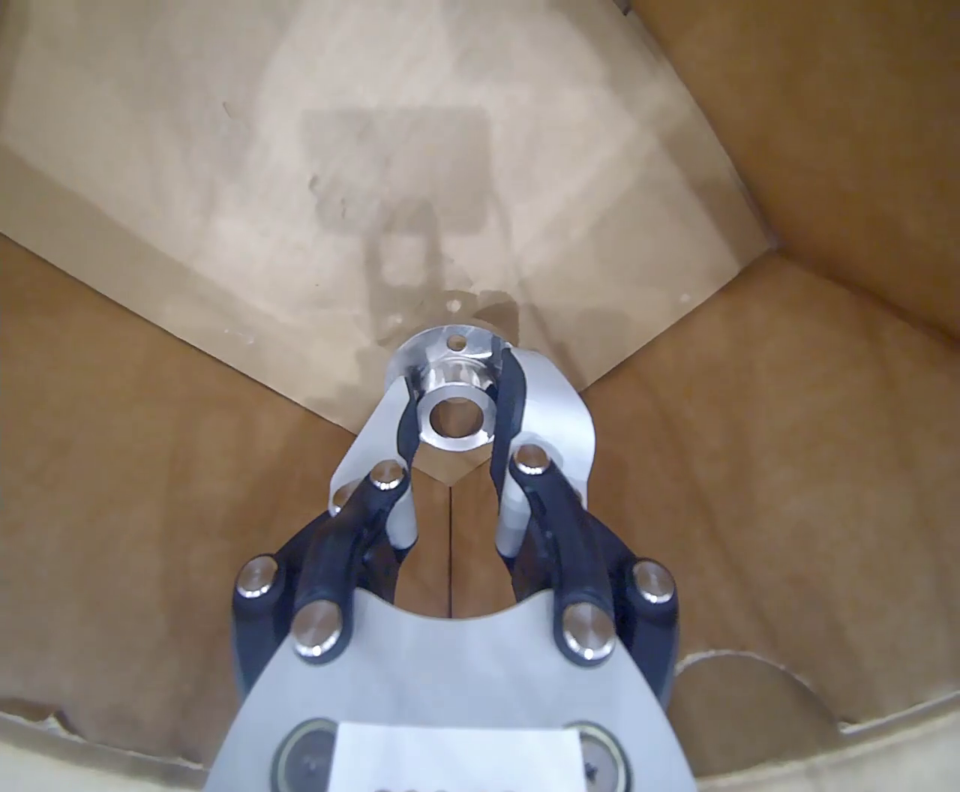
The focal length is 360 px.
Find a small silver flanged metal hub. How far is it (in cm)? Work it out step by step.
Pixel: (451, 364)
Edges: (433, 446), (452, 325)
Apparent size = √((452 − 433)² + (446 − 325)²) = 122 px
Physical size ≈ 4.6 cm
Distance = focal length × physical size ÷ apparent size = 360 × 4.6 ÷ 122 = 13.6 cm
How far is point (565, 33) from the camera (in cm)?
10.6
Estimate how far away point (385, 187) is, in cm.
13.4
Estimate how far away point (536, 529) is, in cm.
7.9
